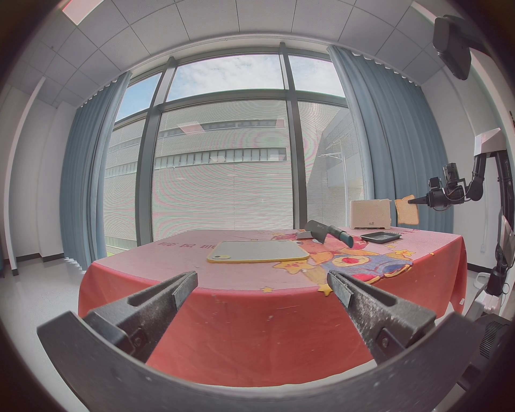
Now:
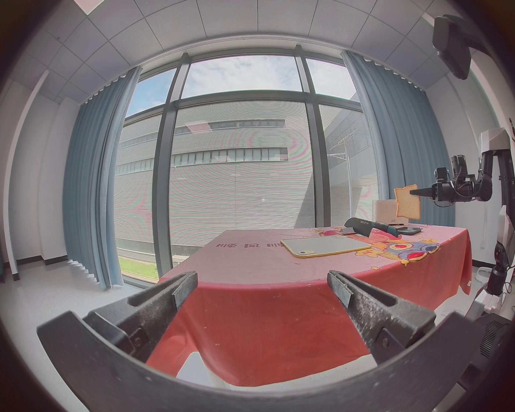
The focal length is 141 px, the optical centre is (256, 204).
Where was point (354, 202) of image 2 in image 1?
[338, 203]
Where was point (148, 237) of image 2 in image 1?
[133, 236]
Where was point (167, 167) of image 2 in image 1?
[150, 169]
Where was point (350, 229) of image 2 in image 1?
[308, 233]
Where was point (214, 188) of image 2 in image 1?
[192, 189]
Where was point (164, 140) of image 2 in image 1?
[147, 143]
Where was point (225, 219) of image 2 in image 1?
[202, 219]
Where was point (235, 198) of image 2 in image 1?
[211, 199]
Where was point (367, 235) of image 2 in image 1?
[322, 241]
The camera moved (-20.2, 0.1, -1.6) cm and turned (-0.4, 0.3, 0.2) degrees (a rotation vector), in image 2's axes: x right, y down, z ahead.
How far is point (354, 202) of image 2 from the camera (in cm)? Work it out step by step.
In image 1: (338, 203)
Lens distortion: too large to triangulate
Depth by eye ≈ 113.9 cm
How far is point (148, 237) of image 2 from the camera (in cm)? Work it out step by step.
In image 1: (133, 236)
Lens distortion: too large to triangulate
Depth by eye ≈ 110.8 cm
